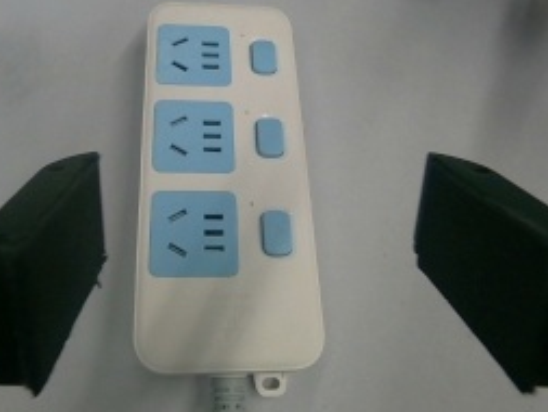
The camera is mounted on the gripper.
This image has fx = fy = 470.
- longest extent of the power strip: 162 mm
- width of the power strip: 69 mm
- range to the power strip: 190 mm
